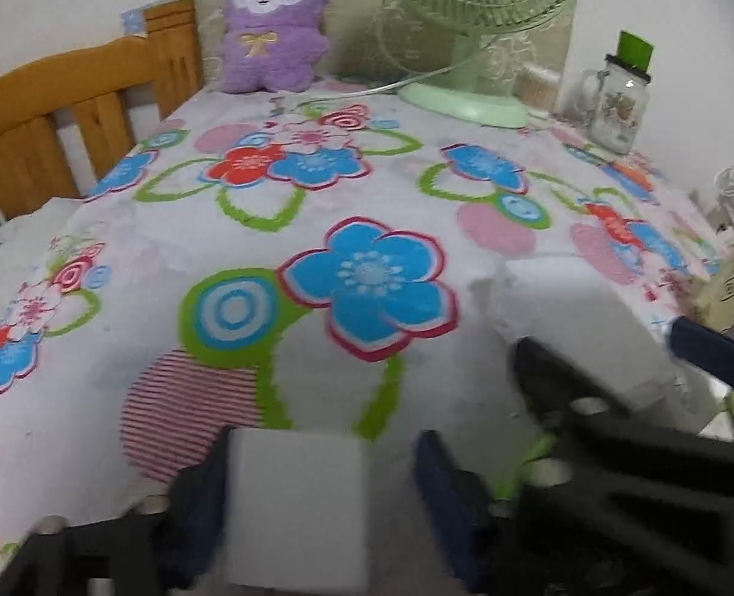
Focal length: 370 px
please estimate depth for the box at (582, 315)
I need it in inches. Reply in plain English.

The estimated depth of the box at (582, 315) from the camera is 5 inches.

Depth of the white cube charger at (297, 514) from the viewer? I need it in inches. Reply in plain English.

The depth of the white cube charger at (297, 514) is 3 inches.

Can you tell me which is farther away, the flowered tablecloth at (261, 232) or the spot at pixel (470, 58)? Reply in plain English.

As for the flowered tablecloth at (261, 232) and the spot at pixel (470, 58), the farther away is the spot at pixel (470, 58).

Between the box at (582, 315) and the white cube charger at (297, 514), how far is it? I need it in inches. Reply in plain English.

The distance of the white cube charger at (297, 514) from the box at (582, 315) is about 5 inches.

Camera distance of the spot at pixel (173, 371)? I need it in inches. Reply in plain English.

The depth of the spot at pixel (173, 371) is 5 inches.

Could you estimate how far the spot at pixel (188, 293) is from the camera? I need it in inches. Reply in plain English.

The camera's distance to the spot at pixel (188, 293) comes out to 6 inches.

